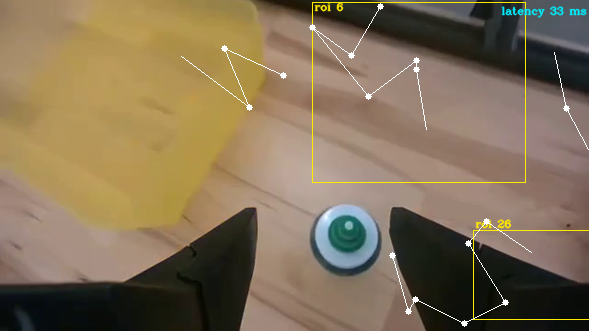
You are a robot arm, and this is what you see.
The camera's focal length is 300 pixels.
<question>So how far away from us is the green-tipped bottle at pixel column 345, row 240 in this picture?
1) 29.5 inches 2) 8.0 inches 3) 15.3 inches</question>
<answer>2</answer>
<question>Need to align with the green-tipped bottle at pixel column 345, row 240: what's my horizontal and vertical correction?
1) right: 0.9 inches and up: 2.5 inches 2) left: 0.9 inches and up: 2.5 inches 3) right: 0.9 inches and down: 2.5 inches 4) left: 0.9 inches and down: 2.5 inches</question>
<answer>3</answer>
